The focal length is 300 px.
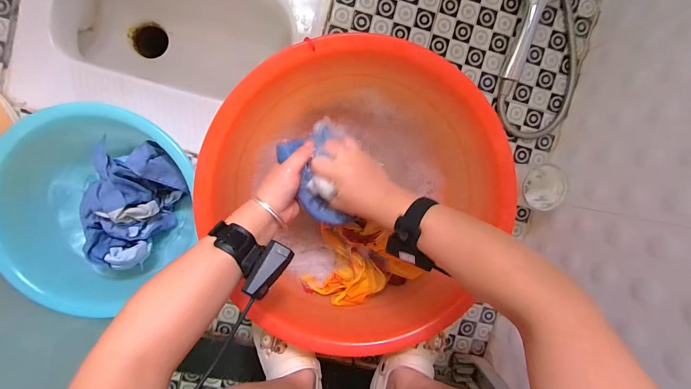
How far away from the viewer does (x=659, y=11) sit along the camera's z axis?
43.8cm

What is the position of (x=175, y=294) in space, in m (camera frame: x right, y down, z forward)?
(-0.172, 0.101, 0.307)

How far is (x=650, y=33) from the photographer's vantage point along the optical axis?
444mm

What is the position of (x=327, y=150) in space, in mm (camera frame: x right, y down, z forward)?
(-24, -58, 405)

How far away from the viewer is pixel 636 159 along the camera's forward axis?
41.1 cm

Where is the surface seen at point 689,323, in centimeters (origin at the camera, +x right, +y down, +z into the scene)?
(36.4, 13.6, 32.1)

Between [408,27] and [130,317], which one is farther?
[408,27]

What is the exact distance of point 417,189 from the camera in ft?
1.868

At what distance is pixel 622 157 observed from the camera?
43.2 cm

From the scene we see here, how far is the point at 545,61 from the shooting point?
0.566m

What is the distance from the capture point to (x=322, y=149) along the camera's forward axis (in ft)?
1.341

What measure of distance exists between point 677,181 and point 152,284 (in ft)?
1.991

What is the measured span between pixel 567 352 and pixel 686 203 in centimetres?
27.7

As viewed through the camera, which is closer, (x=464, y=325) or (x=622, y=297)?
(x=622, y=297)

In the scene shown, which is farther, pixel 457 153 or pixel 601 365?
pixel 457 153

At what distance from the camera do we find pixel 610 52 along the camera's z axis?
19.75 inches

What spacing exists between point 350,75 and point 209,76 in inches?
18.59

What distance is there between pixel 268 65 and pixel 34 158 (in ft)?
1.299

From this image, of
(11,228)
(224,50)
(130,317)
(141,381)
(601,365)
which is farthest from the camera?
(224,50)

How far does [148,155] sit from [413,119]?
429 millimetres

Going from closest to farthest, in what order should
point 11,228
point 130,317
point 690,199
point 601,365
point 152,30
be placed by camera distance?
1. point 601,365
2. point 130,317
3. point 690,199
4. point 11,228
5. point 152,30

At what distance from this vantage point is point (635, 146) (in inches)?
16.44

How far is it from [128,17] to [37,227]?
1.462ft
